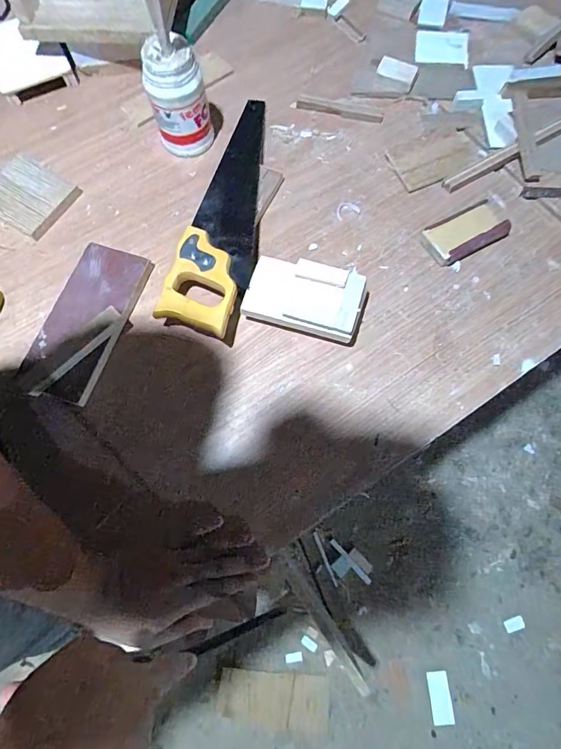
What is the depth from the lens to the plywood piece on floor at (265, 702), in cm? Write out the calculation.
Opposite edges: (216, 695), (329, 707)
Actual size parallel to the image plane ≈ 28.4 cm
Size in pixels = √((329 - 216)² + (707 - 695)²) = 114 px
Focal length ≈ 430 px
Depth = focal length · actual size / size in pixels = 430 · 28.4 / 114 = 107.1 cm
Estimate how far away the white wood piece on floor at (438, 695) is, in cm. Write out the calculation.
Opposite edges: (436, 671), (444, 726)
Actual size parallel to the image plane ≈ 13.8 cm
Size in pixels = √((444 - 436)² + (726 - 671)²) = 56 px
Depth = focal length · actual size / size in pixels = 430 · 13.8 / 56 = 106.0 cm
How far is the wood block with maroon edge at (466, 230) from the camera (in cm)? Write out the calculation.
Opposite edges: (433, 258), (509, 220)
Actual size parallel to the image plane ≈ 11.5 cm
Size in pixels = √((509 - 433)² + (258 - 220)²) = 85 px
Depth = focal length · actual size / size in pixels = 430 · 11.5 / 85 = 58.2 cm
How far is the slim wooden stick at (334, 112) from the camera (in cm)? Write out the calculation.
Opposite edges: (295, 103), (382, 120)
Actual size parallel to the image plane ≈ 14.2 cm
Size in pixels = √((382 - 295)² + (120 - 103)²) = 89 px
Depth = focal length · actual size / size in pixels = 430 · 14.2 / 89 = 68.6 cm
